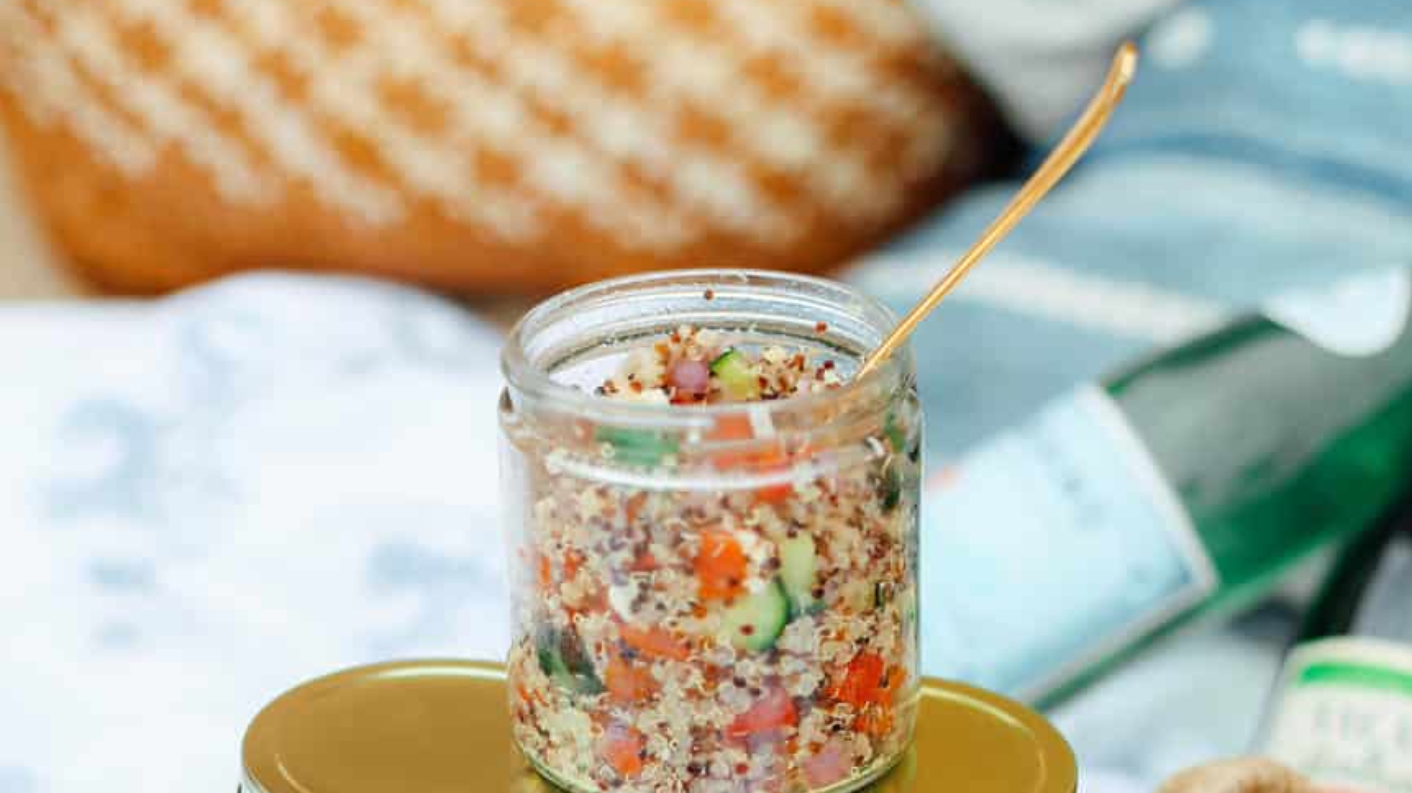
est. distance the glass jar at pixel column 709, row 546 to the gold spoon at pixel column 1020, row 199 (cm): 8.7
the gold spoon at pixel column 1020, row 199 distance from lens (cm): 62.0
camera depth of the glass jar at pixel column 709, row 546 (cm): 61.6
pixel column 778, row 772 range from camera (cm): 63.8
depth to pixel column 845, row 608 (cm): 63.2
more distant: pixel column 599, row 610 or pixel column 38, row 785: pixel column 38, row 785
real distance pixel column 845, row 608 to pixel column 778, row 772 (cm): 3.4
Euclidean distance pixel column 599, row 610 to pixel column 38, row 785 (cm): 31.6
